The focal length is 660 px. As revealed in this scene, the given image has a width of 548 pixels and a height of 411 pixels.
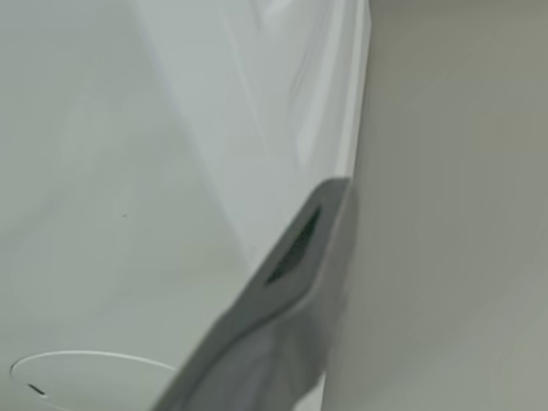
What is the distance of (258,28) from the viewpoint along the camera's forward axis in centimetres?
33.0

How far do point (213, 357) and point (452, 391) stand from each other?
17.23 inches

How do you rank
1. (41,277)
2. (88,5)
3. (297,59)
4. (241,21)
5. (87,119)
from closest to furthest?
1. (88,5)
2. (87,119)
3. (241,21)
4. (41,277)
5. (297,59)

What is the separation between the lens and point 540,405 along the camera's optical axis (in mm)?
458

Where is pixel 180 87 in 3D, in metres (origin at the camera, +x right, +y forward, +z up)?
(-0.031, 0.241, 0.041)

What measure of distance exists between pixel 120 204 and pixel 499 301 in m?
0.338

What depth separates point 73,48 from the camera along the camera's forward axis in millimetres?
231

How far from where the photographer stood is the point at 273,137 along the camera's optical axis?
1.167 ft

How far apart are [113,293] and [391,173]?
34.1 cm

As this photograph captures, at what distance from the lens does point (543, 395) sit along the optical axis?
0.461m

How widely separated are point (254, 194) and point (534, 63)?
1.616 ft

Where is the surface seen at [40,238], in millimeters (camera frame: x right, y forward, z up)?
(-96, 322, -13)

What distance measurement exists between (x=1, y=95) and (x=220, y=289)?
13.3 cm

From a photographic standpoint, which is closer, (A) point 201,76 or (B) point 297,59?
(A) point 201,76

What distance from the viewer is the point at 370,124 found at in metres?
0.677

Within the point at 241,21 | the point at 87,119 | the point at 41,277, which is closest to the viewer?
the point at 87,119

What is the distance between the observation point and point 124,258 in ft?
1.074

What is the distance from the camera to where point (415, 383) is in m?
0.494

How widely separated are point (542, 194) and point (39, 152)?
44.2 cm

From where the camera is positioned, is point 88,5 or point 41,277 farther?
point 41,277

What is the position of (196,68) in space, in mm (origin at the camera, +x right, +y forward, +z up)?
(-27, 254, 50)

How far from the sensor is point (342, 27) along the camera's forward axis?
0.560 m
